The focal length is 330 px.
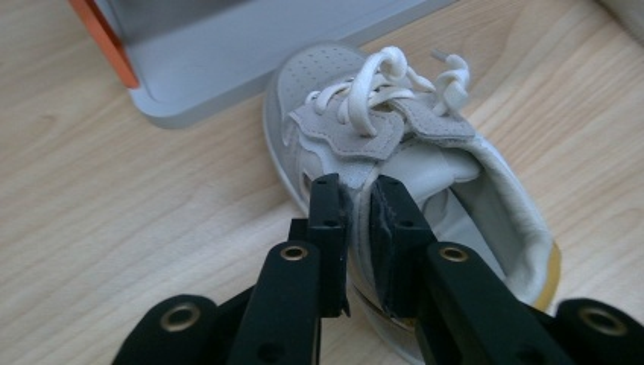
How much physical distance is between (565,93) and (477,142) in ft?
0.437

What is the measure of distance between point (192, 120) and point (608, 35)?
0.262 m

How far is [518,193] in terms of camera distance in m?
0.100

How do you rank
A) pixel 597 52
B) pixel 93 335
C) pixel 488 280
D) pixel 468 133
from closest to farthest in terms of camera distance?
pixel 488 280, pixel 468 133, pixel 93 335, pixel 597 52

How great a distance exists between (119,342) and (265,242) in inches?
3.03

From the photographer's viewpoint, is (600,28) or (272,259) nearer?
(272,259)

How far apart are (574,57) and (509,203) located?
0.160 metres

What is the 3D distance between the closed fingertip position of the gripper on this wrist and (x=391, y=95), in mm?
44

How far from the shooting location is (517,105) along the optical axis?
0.617 feet

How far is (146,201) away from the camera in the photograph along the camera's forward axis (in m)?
0.172

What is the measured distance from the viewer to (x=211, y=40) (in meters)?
0.205

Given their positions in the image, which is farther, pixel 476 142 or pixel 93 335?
pixel 93 335

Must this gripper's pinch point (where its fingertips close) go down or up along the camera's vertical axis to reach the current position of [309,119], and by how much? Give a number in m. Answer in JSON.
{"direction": "up", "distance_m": 0.032}

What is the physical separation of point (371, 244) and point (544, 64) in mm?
183

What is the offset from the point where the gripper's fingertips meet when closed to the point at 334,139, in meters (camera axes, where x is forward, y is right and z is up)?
(0.002, -0.005, 0.023)

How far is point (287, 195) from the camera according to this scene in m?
0.171

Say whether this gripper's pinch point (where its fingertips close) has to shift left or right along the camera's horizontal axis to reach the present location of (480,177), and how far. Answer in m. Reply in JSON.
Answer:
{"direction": "right", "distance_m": 0.047}

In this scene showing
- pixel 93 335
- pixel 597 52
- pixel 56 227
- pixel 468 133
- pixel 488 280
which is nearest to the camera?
pixel 488 280

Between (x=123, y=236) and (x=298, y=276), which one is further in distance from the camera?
(x=123, y=236)

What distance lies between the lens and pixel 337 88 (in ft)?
0.453

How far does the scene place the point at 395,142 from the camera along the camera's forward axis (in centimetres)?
10.5

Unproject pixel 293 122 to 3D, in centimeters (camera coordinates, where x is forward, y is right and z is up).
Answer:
(13.3, -1.1, 2.4)

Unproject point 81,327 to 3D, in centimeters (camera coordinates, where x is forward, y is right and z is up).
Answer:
(14.9, -11.0, -6.6)

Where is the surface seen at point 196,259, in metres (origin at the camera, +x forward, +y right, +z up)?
(0.159, -0.061, -0.037)

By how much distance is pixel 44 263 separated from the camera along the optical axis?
161 millimetres

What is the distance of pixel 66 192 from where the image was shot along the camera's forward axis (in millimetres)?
176

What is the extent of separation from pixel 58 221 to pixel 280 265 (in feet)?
0.535
